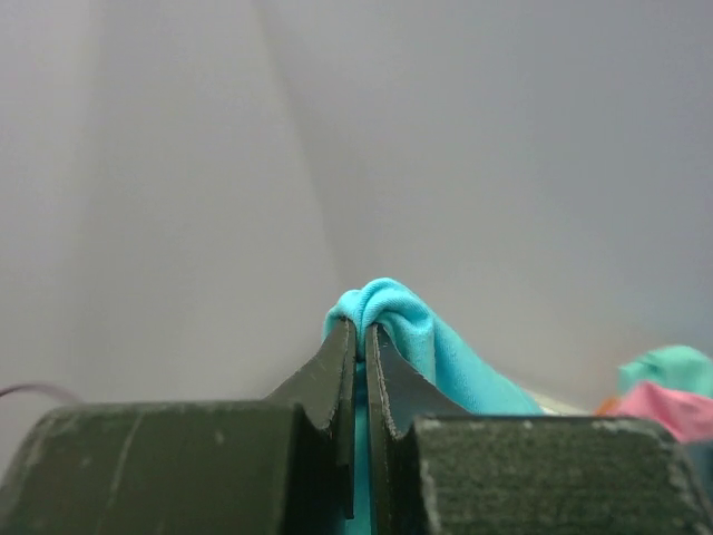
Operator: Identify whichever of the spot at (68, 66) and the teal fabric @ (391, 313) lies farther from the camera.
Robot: the spot at (68, 66)
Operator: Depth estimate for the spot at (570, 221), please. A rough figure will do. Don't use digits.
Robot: twenty-five inches
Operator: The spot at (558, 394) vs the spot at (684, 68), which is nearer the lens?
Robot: the spot at (684, 68)
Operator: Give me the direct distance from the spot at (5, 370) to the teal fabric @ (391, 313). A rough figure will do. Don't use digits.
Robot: thirty inches
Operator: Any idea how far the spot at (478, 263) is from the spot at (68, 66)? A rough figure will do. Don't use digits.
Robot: twenty-eight inches
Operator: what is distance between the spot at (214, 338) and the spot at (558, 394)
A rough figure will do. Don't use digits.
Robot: twenty-seven inches
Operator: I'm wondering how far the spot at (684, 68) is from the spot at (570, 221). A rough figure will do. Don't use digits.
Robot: nine inches
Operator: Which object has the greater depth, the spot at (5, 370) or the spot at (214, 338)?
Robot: the spot at (214, 338)
